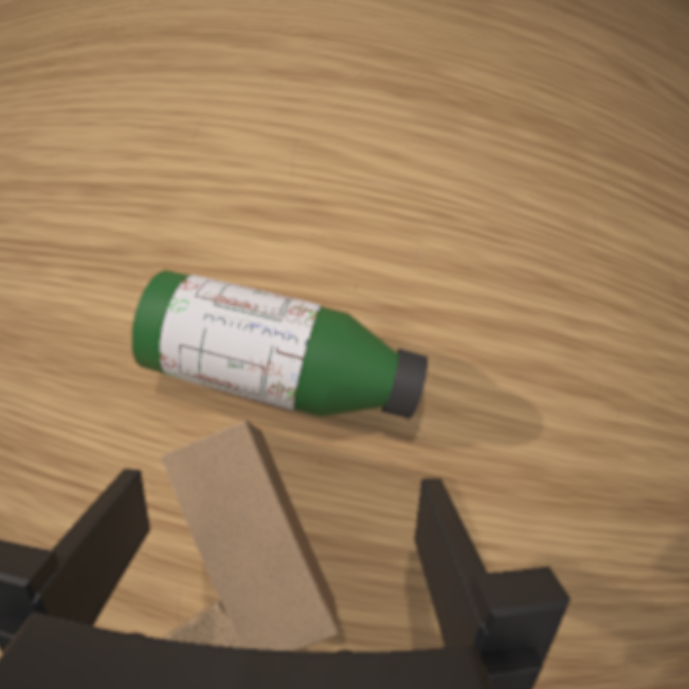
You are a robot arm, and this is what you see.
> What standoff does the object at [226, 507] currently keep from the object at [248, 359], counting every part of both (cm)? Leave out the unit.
1.1
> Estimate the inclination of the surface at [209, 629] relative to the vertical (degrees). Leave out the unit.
90
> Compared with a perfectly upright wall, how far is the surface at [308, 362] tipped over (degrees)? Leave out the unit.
73
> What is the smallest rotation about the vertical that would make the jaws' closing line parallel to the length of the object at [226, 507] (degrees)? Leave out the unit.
66
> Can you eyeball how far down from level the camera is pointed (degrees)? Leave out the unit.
74
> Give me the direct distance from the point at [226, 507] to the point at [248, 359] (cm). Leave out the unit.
5.9
